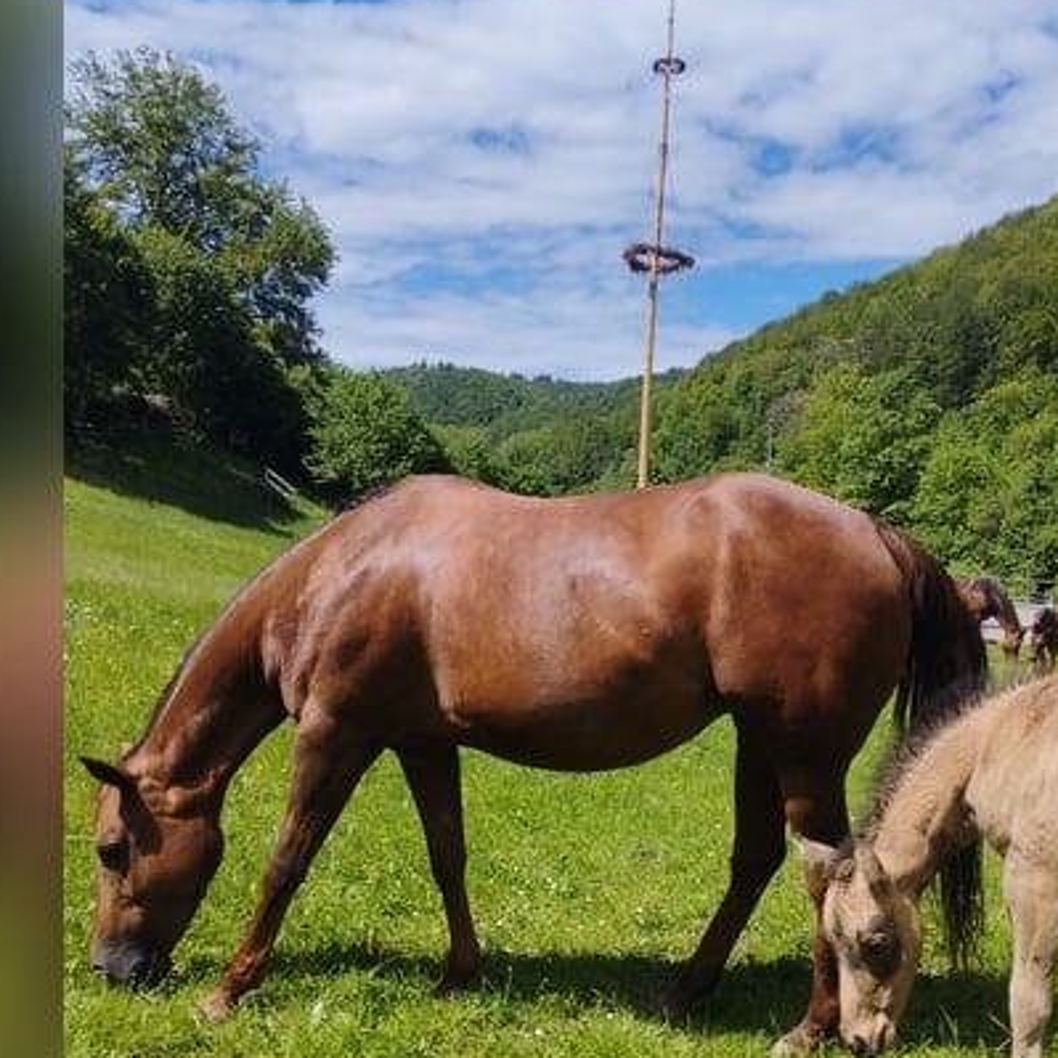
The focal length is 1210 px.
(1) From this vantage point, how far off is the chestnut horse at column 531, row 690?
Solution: 117.0 inches
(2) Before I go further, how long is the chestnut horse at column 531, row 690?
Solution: 85.8 inches
